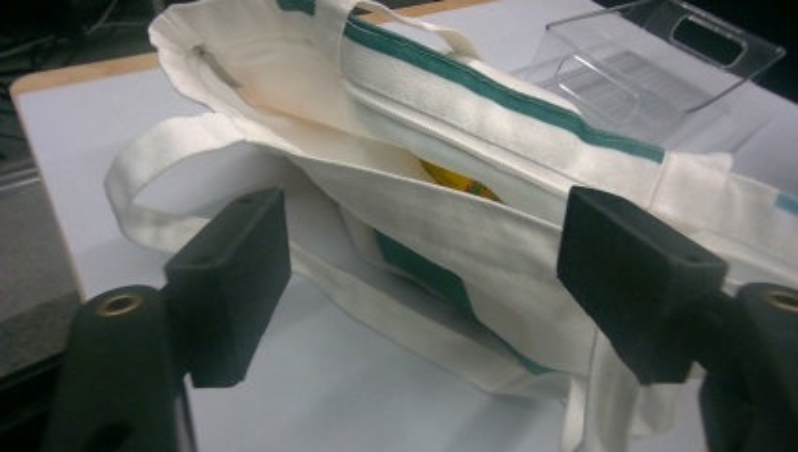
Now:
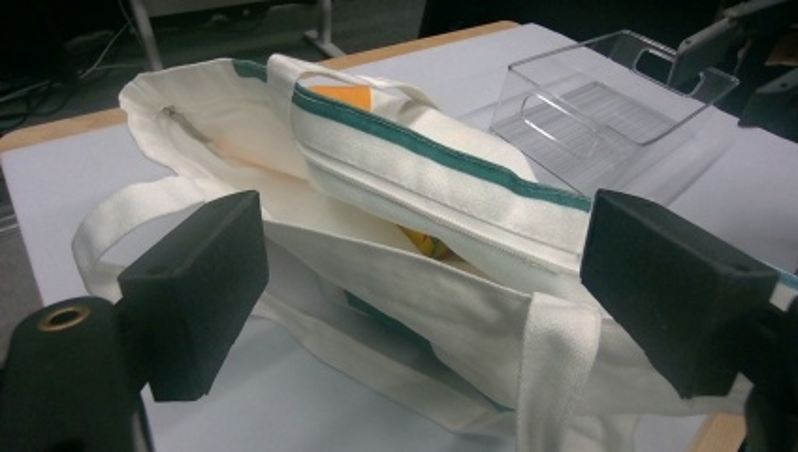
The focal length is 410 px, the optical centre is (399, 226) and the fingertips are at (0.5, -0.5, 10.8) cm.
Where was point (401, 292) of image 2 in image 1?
[460, 239]
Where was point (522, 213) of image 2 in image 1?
[589, 162]
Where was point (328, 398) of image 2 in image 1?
[360, 354]
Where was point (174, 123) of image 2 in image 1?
[203, 64]
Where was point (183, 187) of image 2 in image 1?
[222, 124]
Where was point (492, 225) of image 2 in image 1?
[557, 172]
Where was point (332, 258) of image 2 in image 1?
[384, 202]
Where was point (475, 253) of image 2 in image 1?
[537, 202]
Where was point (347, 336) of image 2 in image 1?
[380, 292]
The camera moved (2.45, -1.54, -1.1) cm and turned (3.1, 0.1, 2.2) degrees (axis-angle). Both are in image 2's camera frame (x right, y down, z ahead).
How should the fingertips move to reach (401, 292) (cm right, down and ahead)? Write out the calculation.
In image 1: (460, 239)
Lens distortion: small
Corrected for the turn = (460, 239) rotated by (-3.1, -0.1, -2.2) degrees = (460, 259)
Parallax in x = 460 - 401 = 59 px
Pixels from centre = 460 - 399 = 61 px
Depth = (focal length · move right - pixels from centre · move ahead) / parallax = (410 · 2.45 - 61 · (-1.1)) / 59 = (1004.5 - (-67.1)) / 59 = 1071.6 / 59 = 18.2 cm
Right of the camera = (x - centre x) · depth / focal length = (401 - 399) · 18.2 / 410 = 0.1 cm
Down from the camera = (y - centre y) · depth / focal length = (292 - 226) · 18.2 / 410 = 2.9 cm
Offset = (right, down, depth) - fingertips = (0.1, 2.9, 18.2) - (0.5, -0.5, 10.8) = (-0.4, 3.4, 7.4) cm
Is that point where the fingertips would close? no
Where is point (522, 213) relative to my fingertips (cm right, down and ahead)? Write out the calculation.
In image 1: (589, 162)
Lens distortion: small
Corrected for the turn = (589, 162) rotated by (-3.1, -0.1, -2.2) degrees = (585, 177)
Parallax in x = 585 - 522 = 63 px
Pixels from centre = 585 - 399 = 186 px
Depth = (focal length · move right - pixels from centre · move ahead) / parallax = (410 · 2.45 - 186 · (-1.1)) / 63 = (1004.5 - (-204.6)) / 63 = 1209.1 / 63 = 19.2 cm
Right of the camera = (x - centre x) · depth / focal length = (522 - 399) · 19.2 / 410 = 5.8 cm
Down from the camera = (y - centre y) · depth / focal length = (213 - 226) · 19.2 / 410 = -0.6 cm
Offset = (right, down, depth) - fingertips = (5.8, -0.6, 19.2) - (0.5, -0.5, 10.8) = (5.3, -0.1, 8.4) cm
Is that point where the fingertips would close? no
